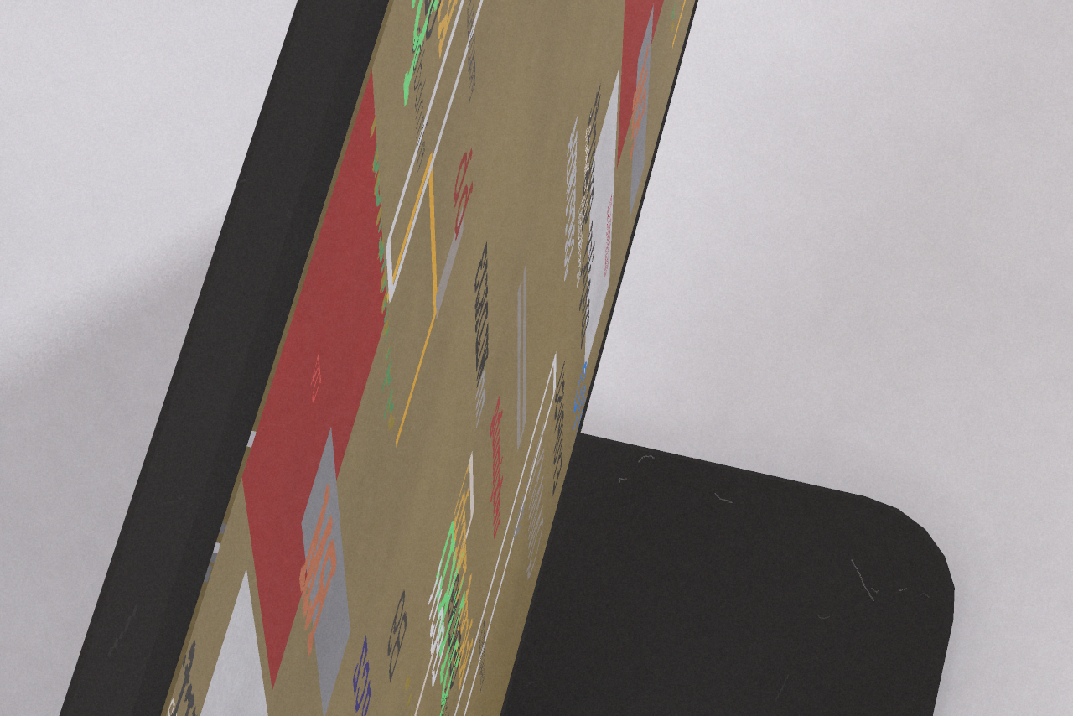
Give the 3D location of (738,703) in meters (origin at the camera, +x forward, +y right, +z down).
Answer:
(0.836, 0.045, 0.077)

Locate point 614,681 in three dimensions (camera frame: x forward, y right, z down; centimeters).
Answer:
(83.9, 1.7, 7.2)

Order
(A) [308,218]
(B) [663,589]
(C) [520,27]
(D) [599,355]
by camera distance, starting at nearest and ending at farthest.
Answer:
(A) [308,218] < (C) [520,27] < (D) [599,355] < (B) [663,589]

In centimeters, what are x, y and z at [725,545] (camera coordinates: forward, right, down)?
(85.5, 4.3, 4.3)

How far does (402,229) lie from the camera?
1.503ft

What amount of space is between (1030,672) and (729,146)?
0.154 m

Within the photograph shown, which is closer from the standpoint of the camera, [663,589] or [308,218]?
[308,218]

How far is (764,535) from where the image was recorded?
2.808 feet

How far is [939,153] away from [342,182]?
52.2cm

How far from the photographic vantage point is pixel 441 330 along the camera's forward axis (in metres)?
0.511

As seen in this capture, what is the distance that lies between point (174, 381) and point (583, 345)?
32.8 centimetres

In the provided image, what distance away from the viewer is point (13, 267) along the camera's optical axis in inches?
35.41

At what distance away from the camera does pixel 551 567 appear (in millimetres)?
852

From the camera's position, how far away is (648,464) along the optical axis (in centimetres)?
86.4

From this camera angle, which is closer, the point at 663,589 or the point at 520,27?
the point at 520,27

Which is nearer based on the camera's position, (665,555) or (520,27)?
(520,27)

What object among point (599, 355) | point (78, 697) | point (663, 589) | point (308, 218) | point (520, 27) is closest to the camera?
point (78, 697)

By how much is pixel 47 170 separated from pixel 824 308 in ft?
0.627

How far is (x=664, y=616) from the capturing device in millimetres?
846

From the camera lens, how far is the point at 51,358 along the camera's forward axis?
2.913ft

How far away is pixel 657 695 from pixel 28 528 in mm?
152

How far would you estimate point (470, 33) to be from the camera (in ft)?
1.570

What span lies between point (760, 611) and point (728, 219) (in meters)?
0.109
